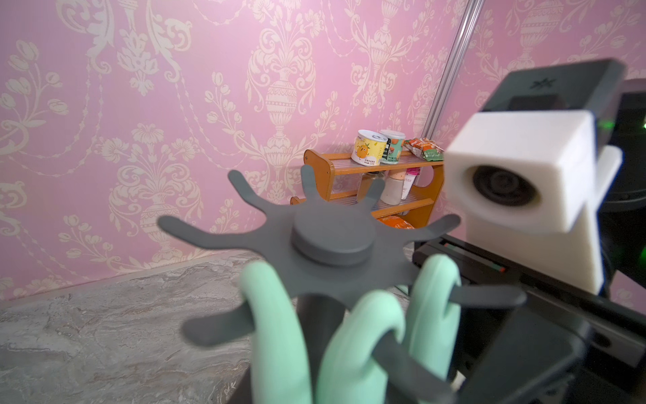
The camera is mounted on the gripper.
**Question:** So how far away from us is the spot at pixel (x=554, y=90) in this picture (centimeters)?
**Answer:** 6.6 centimeters

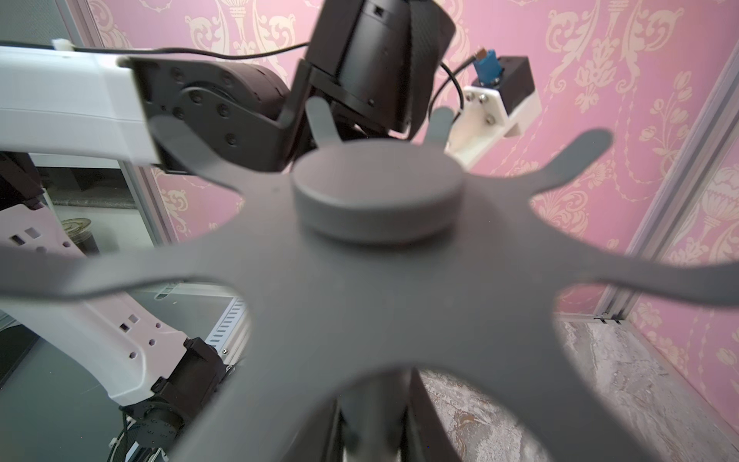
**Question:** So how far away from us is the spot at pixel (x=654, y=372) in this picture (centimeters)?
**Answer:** 44.6 centimeters

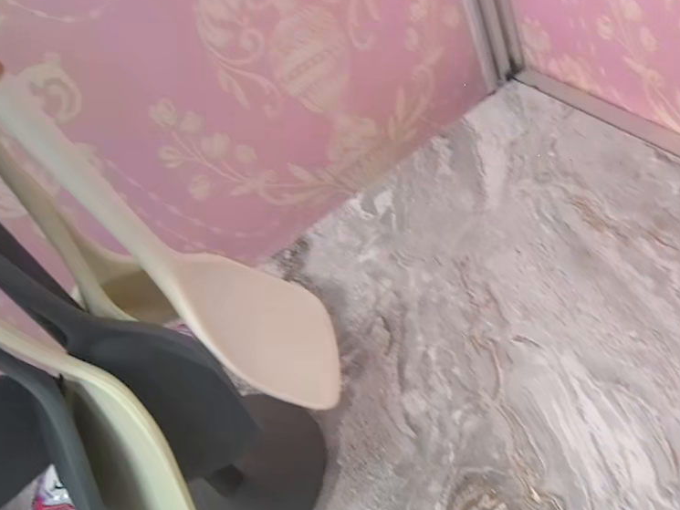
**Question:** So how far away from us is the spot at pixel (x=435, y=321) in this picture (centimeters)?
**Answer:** 49.0 centimeters

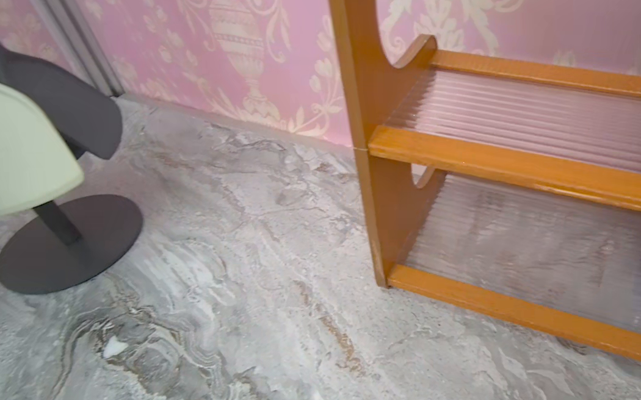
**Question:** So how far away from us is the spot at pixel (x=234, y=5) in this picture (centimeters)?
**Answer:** 57.8 centimeters

